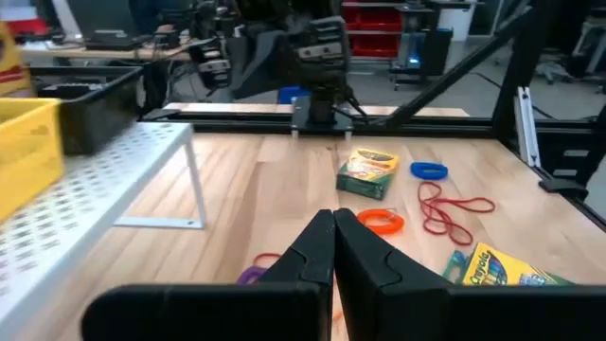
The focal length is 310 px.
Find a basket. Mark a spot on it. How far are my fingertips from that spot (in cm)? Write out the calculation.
Where the fingertips would meet: at (334, 226), depth ≈ 11.0 cm
Basket: at (30, 138), depth ≈ 19.7 cm
Ahead = object depth − fingertip depth = 19.7 − 11.0 = 8.7 cm
Right of the fingertips ≈ -18.9 cm
Down from the fingertips ≈ -4.1 cm
Total distance = √(ahead² + right² + down²) = √(8.7² + (-18.9)² + (-4.1)²) = 21.2 cm
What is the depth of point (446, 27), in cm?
337.9
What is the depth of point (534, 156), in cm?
52.9
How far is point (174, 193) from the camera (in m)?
0.45
